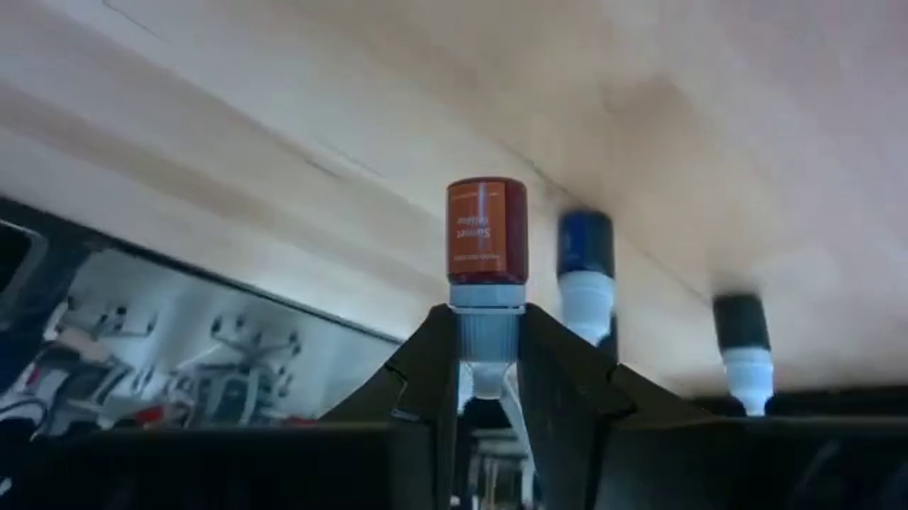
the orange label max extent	19 millimetres
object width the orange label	12 millimetres
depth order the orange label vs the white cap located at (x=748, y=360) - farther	the white cap
